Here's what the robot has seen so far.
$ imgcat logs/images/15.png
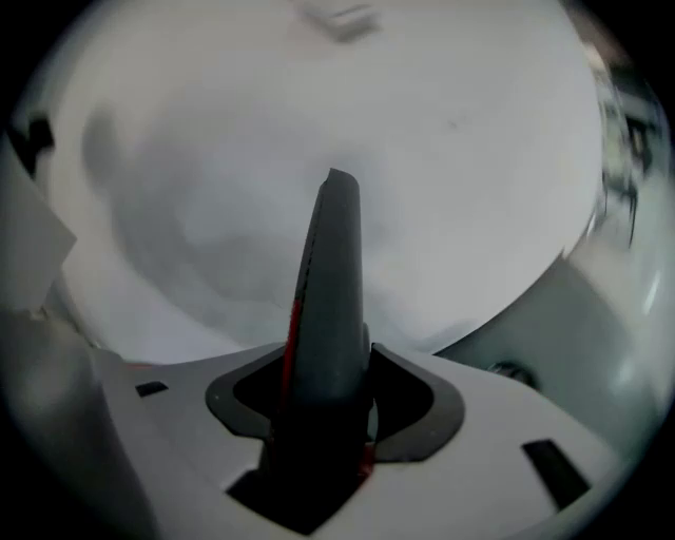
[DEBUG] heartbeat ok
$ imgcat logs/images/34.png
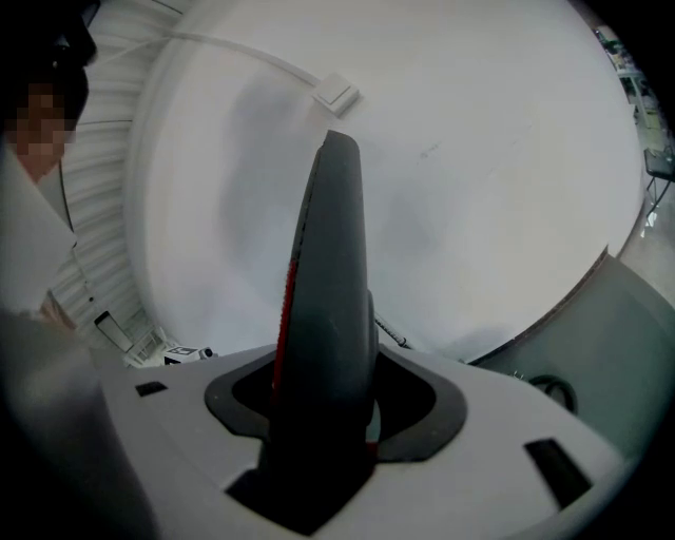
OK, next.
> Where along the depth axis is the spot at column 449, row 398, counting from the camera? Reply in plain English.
Maybe 1.7 in.
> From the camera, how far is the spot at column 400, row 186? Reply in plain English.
Its depth is about 14.6 in.
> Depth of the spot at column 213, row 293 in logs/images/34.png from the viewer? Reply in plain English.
I'd say 30.4 in.
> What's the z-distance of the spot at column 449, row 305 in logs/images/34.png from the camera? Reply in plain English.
That's 20.0 in.
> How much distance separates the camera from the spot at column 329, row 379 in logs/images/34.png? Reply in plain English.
Depth: 2.8 in.
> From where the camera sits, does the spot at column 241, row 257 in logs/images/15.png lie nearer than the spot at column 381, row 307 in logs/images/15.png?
yes
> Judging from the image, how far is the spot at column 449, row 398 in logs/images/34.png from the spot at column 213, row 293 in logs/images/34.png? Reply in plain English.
approx 41.4 in
